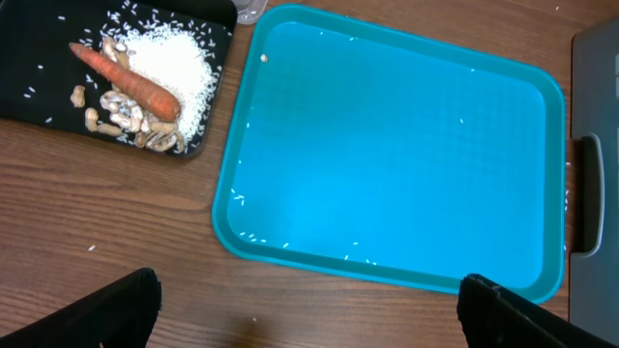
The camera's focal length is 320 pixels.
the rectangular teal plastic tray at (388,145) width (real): 16.3 inches.
